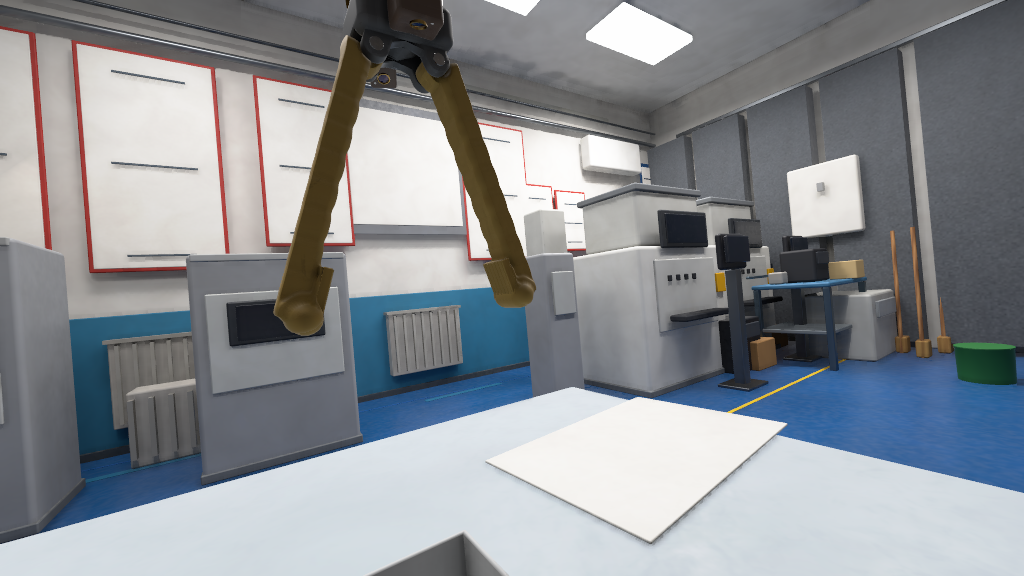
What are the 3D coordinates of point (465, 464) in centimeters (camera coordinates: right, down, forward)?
(-7.6, 28.9, 63.8)

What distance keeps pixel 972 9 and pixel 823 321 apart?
11.179 ft

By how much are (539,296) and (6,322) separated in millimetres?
3191

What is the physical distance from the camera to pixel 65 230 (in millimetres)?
3085

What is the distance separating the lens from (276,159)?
3.808 metres

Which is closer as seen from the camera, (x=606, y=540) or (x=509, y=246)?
(x=509, y=246)

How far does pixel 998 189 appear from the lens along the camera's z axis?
3.750 m

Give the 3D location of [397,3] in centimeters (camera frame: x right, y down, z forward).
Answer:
(-7.2, -17.9, 24.5)

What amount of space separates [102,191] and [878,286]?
303.76 inches

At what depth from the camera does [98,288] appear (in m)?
3.168

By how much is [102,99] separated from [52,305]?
1897mm

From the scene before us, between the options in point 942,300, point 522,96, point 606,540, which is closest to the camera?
point 606,540

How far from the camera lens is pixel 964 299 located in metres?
3.978

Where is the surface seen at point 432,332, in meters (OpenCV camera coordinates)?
(-0.918, 0.514, 4.502)

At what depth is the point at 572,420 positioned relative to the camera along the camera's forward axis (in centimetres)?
80.3

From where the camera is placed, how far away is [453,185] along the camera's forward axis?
4836 mm

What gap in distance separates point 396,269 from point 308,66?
230.4 cm

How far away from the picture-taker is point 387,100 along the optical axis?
14.933 feet

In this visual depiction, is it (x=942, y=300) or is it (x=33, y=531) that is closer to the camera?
(x=33, y=531)

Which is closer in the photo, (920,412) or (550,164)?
(920,412)

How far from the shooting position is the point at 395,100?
15.104ft

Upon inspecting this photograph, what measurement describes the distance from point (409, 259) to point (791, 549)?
14.774 ft

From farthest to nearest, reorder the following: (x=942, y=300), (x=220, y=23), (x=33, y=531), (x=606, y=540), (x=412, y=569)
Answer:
1. (x=942, y=300)
2. (x=220, y=23)
3. (x=33, y=531)
4. (x=606, y=540)
5. (x=412, y=569)
